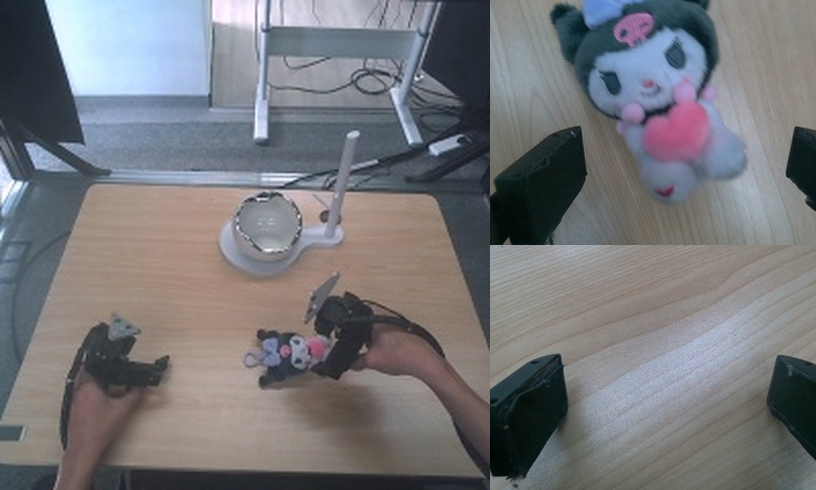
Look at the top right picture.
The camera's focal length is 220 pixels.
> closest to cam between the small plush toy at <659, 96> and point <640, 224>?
The small plush toy at <659, 96>.
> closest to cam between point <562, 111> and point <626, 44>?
Point <626, 44>.
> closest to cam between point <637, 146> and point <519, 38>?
Point <637, 146>.
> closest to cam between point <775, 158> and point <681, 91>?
Point <681, 91>.
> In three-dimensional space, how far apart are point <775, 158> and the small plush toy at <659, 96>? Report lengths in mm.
97 mm.
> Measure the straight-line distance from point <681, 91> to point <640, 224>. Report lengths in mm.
95 mm.
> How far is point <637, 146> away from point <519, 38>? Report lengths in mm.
110 mm.
